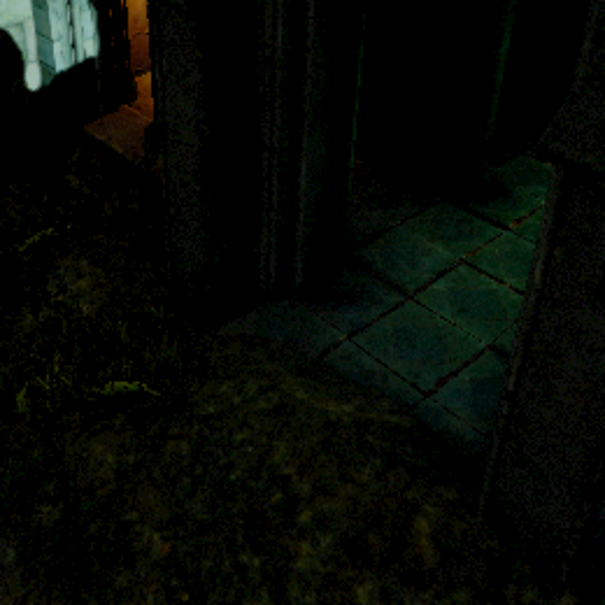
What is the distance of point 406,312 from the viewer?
6.75 meters

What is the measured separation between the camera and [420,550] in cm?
488

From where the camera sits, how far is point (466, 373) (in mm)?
6255

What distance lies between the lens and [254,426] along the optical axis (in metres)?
5.49

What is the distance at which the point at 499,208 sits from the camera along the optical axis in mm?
8056

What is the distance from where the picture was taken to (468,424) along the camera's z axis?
230 inches
